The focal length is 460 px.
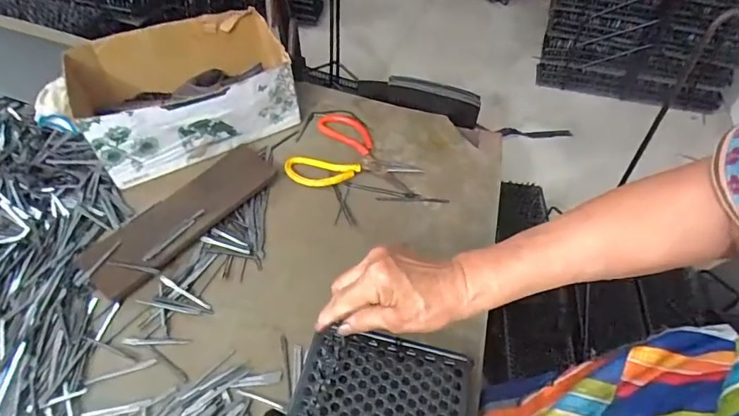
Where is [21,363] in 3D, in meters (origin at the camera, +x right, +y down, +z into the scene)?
(-0.346, 0.155, 0.461)

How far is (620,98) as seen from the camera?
1.570 meters

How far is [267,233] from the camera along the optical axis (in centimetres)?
58.9

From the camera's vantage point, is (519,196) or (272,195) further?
(519,196)

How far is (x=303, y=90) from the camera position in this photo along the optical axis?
0.757m

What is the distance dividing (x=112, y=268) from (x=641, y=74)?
1.589 metres

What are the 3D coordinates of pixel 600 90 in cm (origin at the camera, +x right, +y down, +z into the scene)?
(79.0, -40.1, 158.4)

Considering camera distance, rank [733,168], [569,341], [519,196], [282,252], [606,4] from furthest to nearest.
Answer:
[606,4] > [519,196] > [569,341] > [282,252] > [733,168]

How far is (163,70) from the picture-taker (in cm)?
72.6

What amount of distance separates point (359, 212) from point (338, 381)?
25.7 centimetres

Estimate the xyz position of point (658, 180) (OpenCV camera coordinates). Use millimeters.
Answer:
(224, -22, 359)

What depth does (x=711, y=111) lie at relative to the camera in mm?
1493

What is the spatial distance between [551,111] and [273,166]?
1.230 meters

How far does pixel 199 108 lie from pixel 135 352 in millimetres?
308

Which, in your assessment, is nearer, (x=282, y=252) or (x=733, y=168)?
(x=733, y=168)

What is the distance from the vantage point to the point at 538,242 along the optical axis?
37.3 centimetres

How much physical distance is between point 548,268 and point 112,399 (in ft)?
1.401

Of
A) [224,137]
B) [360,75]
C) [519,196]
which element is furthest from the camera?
[360,75]

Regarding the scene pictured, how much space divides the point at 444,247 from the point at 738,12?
49.55 inches

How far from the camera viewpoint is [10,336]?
19.08 inches

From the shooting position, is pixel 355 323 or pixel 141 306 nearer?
pixel 355 323

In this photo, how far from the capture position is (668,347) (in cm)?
40.4

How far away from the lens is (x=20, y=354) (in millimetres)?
466
